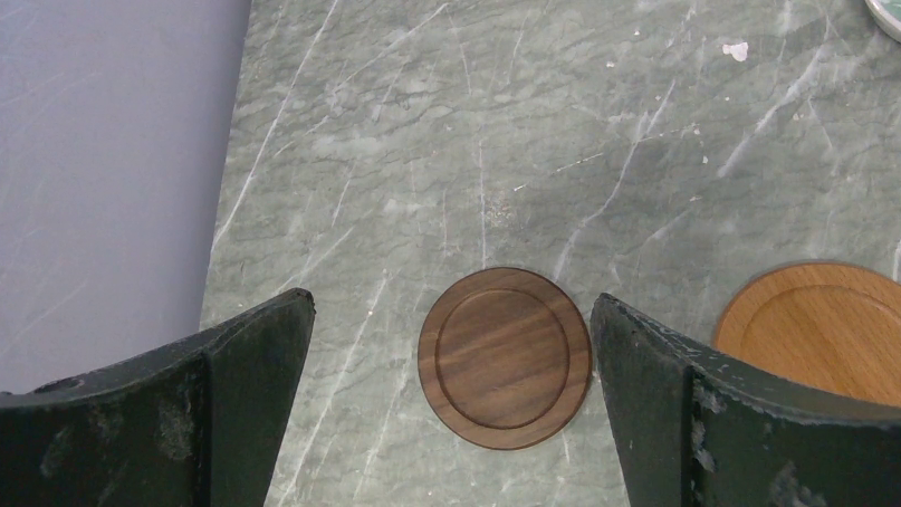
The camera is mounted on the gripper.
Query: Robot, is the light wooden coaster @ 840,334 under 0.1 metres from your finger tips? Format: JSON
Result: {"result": false}
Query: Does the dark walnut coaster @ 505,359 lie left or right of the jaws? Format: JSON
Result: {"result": "right"}
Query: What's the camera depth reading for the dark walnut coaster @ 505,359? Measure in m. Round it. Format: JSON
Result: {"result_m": 0.24}
